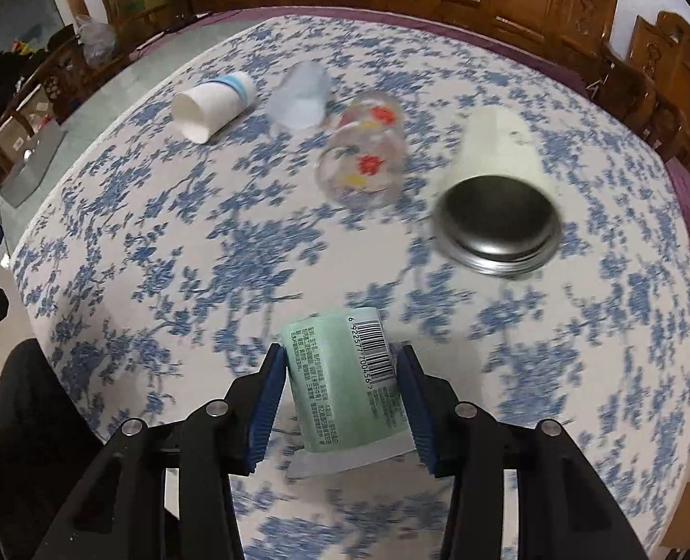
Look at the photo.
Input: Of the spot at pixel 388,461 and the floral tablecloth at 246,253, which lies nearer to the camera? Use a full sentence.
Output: Comparing how far the spot at pixel 388,461 and the floral tablecloth at 246,253 are from the camera, the nearer is the spot at pixel 388,461.
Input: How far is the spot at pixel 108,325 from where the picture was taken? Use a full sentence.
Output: The camera is separated from the spot at pixel 108,325 by 19.5 cm.
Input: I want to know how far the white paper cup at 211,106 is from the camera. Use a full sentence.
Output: The scene depth at the white paper cup at 211,106 is 24.4 cm.
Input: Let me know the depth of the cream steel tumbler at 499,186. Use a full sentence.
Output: The scene depth at the cream steel tumbler at 499,186 is 18.1 cm.
